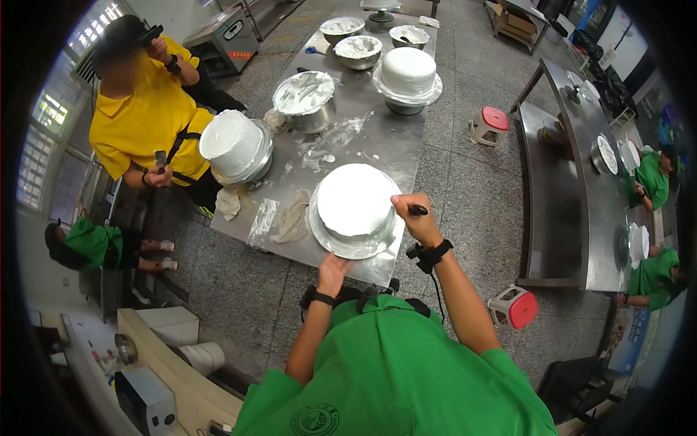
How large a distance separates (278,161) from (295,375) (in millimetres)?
764

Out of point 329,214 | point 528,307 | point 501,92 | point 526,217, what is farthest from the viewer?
point 501,92

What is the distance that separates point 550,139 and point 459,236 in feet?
4.150

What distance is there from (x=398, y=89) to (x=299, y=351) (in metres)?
0.882

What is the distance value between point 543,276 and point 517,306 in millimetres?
465

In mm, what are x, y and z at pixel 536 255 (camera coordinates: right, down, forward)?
(1284, 236, 1172)

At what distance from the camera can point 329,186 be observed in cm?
57.1

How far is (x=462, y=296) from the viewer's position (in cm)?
38.6

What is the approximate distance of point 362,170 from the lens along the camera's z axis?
1.883 feet

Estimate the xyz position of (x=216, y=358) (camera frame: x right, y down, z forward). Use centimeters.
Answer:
(-103.8, 102.6, 119.9)

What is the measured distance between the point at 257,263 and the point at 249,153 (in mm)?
1036

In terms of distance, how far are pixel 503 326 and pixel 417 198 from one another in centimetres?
146.6

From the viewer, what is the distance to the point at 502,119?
1333 millimetres

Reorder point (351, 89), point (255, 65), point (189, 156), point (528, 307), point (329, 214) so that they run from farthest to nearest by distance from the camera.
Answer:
point (255, 65) → point (528, 307) → point (351, 89) → point (189, 156) → point (329, 214)

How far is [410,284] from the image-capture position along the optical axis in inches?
55.40

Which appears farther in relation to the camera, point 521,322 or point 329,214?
point 521,322

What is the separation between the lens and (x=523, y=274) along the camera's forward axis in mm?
1216

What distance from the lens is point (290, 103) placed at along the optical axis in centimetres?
67.8

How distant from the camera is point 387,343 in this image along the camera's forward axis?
335 millimetres

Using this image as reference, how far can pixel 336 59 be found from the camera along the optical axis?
3.021 ft

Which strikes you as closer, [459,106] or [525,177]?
[525,177]

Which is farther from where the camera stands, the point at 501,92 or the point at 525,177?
the point at 501,92

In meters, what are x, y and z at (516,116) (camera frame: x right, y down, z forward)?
(1.488, -0.973, 1.477)
